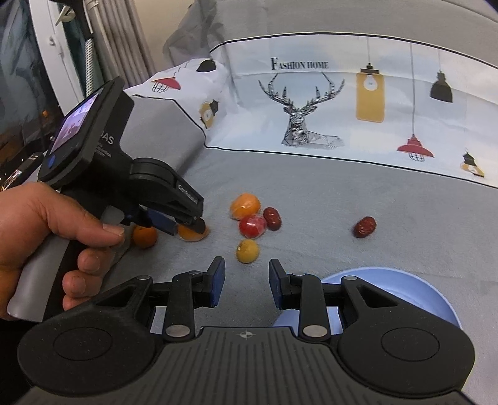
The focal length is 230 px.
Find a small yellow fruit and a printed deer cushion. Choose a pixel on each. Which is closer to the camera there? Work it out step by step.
Small yellow fruit: at (247, 251), depth ~ 26.8 cm
Printed deer cushion: at (342, 103), depth ~ 43.0 cm
Depths: 26.8 < 43.0
Closer: small yellow fruit
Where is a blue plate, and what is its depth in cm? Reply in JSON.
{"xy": [405, 290], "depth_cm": 19.1}
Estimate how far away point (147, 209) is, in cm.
25.7
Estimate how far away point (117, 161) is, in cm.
14.9
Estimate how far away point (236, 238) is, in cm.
30.8
